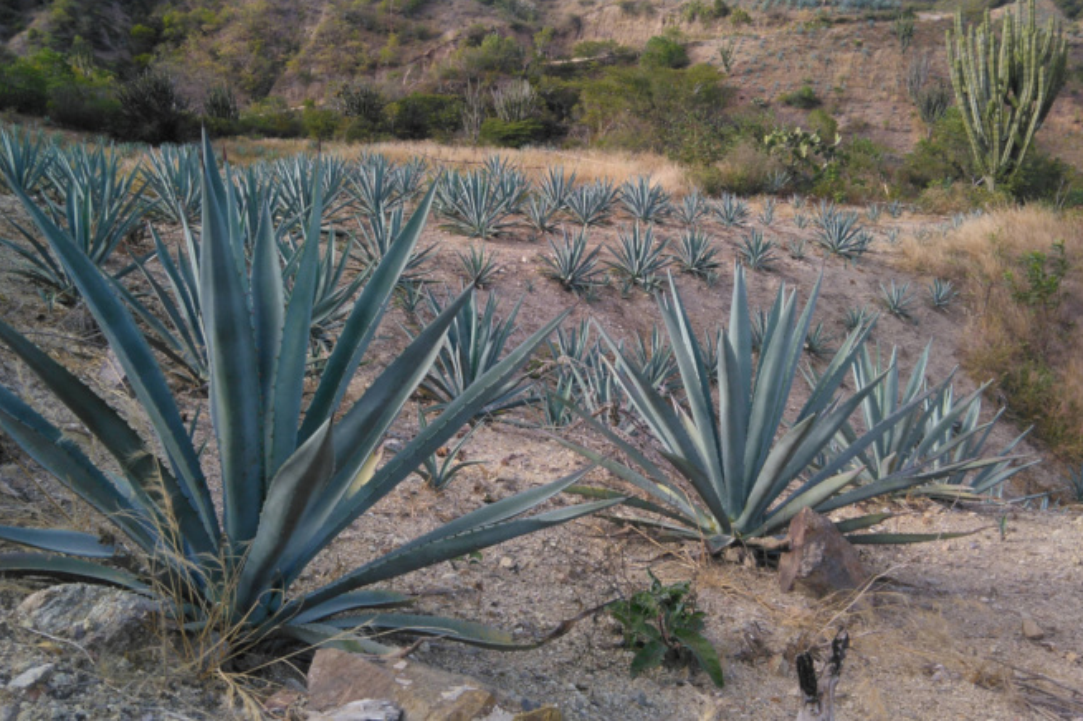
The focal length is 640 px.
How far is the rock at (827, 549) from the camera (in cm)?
189.6
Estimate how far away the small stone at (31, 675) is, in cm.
101.7
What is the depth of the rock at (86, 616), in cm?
115.4
